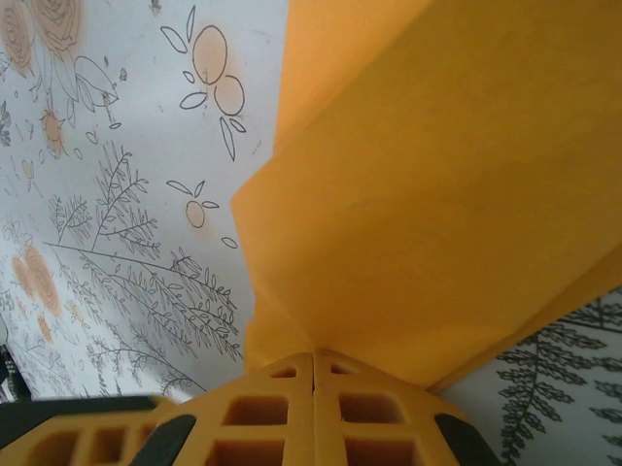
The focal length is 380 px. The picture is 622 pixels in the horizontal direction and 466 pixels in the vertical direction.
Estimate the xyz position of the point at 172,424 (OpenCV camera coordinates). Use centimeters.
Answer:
(-2.3, 3.1, 6.1)

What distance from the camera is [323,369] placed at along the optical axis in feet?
0.263

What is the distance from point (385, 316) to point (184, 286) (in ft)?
0.245

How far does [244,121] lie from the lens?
0.085 m

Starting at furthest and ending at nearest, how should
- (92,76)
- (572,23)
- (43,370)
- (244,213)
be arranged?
1. (43,370)
2. (92,76)
3. (244,213)
4. (572,23)

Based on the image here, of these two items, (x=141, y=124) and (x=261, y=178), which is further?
(x=141, y=124)

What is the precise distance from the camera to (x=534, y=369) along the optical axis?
62 mm

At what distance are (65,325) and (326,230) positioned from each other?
22.1 cm

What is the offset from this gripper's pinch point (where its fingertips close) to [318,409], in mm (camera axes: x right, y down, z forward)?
(0, -4, -28)

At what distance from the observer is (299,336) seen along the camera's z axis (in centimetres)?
9.2

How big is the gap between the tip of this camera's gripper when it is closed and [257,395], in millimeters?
25

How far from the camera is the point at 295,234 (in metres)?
0.082

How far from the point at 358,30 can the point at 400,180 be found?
0.026 meters

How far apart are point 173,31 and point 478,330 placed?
0.304 ft

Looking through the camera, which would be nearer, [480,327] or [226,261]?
[480,327]

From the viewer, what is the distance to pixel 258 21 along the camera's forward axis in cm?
7.5

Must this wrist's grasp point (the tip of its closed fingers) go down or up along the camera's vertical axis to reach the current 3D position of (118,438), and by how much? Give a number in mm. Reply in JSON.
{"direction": "down", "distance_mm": 21}

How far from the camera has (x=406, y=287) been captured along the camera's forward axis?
0.227 ft

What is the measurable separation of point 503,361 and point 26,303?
0.318 m

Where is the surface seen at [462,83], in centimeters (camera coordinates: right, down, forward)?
(2.2, -2.1, 5.5)

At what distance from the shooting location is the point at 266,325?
3.96 inches

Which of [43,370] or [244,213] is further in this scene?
[43,370]

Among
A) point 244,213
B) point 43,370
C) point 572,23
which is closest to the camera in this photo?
point 572,23

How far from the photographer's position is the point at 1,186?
0.726 feet

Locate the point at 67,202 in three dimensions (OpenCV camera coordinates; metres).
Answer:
(-0.107, -0.013, 0.166)

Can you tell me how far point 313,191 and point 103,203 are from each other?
0.339ft

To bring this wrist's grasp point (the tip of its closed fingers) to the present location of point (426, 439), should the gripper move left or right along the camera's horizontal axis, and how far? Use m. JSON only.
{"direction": "right", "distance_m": 0.017}
